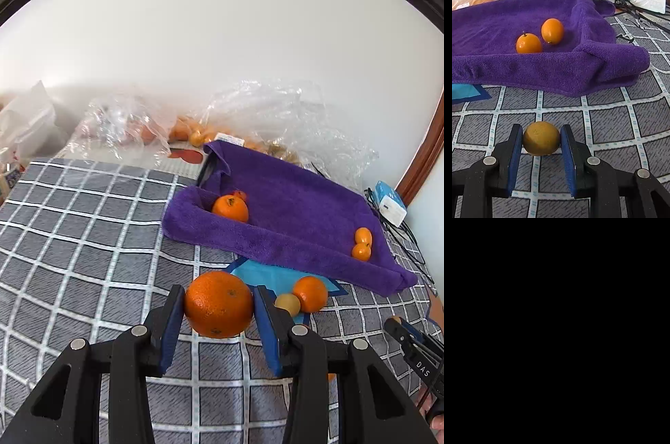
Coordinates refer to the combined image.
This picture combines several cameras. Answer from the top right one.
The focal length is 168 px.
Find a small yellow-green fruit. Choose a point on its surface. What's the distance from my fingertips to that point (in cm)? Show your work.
Where the fingertips would meet: at (543, 132), depth ≈ 12.9 cm
Small yellow-green fruit: at (542, 138), depth ≈ 10.8 cm
Forward = object depth − fingertip depth = 10.8 − 12.9 = -2.1 cm
Right of the fingertips ≈ -0.1 cm
Down from the fingertips ≈ -0.1 cm
Total distance = √(forward² + right² + down²) = √((-2.1)² + (-0.1)² + (-0.1)²) = 2.1 cm
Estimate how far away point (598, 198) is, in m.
0.053
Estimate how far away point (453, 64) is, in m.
0.181
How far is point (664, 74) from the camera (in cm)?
15.6
